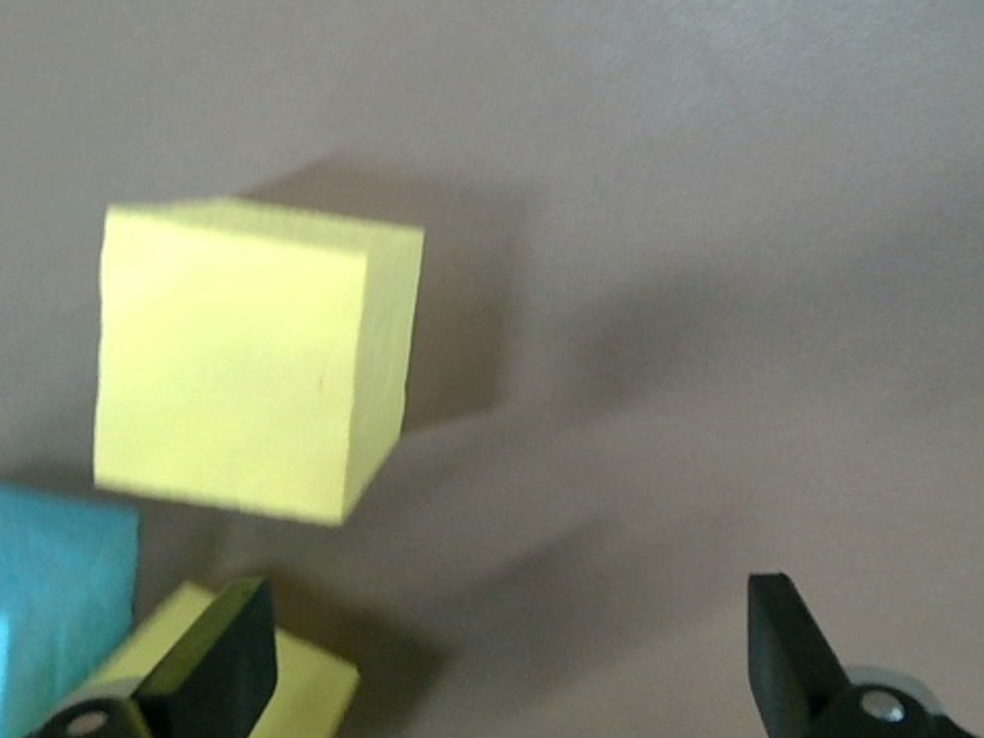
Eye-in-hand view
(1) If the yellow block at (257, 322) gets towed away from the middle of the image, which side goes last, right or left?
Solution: right
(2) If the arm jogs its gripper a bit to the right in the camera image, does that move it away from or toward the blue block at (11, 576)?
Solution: away from
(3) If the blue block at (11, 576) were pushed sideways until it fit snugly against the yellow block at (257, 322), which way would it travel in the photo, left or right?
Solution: right
